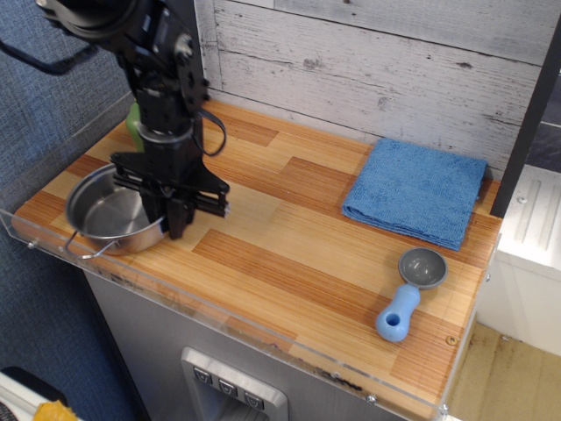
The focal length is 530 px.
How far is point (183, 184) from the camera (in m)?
0.413
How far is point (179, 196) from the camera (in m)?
0.424
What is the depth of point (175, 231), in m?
0.448
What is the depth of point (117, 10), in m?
0.260
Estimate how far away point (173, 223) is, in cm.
44.0
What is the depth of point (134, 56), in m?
0.318
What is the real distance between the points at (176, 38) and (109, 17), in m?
0.074
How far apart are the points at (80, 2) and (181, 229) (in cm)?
22.3
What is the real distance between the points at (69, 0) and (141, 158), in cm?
18.9
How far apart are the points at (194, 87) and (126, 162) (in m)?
0.096
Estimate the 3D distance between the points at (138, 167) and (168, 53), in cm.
12.3
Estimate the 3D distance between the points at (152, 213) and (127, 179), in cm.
3.5
